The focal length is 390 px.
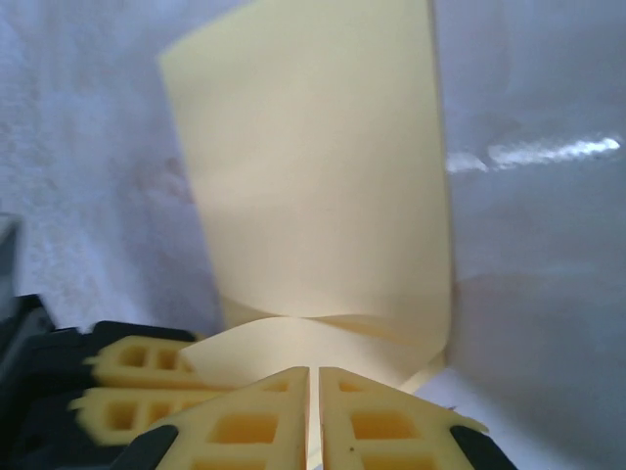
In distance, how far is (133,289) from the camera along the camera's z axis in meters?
0.219

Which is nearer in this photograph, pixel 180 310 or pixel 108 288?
pixel 180 310

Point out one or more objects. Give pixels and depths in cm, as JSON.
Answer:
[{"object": "sheet", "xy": [313, 176], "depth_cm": 11.0}]

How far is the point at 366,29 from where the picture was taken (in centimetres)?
8.9

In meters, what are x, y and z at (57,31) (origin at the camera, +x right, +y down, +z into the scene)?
(-0.141, -0.114, 0.209)

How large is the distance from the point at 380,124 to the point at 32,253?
0.409 meters

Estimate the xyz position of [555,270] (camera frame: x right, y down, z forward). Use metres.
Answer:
(0.047, 0.006, 0.074)

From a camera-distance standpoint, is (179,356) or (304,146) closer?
(304,146)

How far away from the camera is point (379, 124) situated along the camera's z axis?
9.2 cm

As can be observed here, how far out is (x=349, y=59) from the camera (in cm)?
9.4

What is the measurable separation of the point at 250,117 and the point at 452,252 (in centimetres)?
7.5

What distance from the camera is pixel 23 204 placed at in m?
0.353

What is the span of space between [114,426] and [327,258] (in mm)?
84

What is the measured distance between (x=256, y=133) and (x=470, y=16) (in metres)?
0.069

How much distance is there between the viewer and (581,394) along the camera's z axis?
7.6cm

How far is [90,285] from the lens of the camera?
27.2 cm

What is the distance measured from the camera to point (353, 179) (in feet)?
0.331

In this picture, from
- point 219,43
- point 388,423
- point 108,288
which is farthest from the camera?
point 108,288
